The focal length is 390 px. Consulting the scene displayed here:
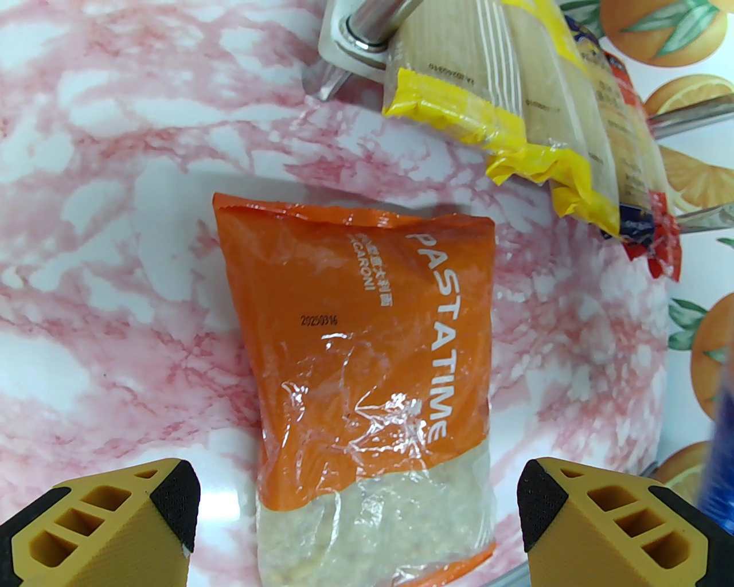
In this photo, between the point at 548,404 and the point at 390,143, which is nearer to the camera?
the point at 390,143

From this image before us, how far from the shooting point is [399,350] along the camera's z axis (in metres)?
0.18

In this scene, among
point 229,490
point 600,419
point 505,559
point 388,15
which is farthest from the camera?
point 600,419

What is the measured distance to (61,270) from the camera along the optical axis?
15.4 cm

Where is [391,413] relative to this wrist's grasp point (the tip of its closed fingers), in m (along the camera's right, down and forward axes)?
(0.023, 0.012, 0.095)

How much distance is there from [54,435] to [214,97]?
21.4cm

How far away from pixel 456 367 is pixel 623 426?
426 millimetres

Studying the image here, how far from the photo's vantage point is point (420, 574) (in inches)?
8.48

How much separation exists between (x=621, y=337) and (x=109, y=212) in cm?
55.9

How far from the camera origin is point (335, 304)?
0.17 metres

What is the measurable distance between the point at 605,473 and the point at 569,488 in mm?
14

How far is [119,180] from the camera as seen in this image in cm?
17.1

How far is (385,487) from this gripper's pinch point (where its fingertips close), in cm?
11.8

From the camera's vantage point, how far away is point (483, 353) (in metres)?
0.22

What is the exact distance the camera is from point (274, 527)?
0.17 meters

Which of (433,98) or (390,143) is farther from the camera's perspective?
(390,143)

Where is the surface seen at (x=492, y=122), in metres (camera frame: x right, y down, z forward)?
(0.068, -0.087, 0.171)

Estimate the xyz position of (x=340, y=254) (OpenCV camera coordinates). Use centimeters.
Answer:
(-0.7, -1.9, 17.7)

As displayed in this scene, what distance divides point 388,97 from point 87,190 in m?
0.16

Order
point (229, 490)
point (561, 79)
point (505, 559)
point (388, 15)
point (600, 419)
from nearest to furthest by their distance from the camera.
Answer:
1. point (388, 15)
2. point (229, 490)
3. point (561, 79)
4. point (505, 559)
5. point (600, 419)

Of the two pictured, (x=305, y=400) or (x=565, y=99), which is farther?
(x=565, y=99)

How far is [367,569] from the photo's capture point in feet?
0.65

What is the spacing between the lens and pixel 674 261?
327 millimetres

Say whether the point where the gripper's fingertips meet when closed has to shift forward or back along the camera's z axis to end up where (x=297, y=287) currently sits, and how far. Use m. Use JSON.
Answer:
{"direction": "forward", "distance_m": 0.073}

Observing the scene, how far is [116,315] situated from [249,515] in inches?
5.27

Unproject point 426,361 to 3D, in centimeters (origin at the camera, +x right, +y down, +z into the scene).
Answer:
(3.6, 3.3, 19.4)

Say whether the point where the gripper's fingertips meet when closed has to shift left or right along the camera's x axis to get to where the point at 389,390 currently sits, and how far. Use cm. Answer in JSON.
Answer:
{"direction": "right", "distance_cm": 2.1}
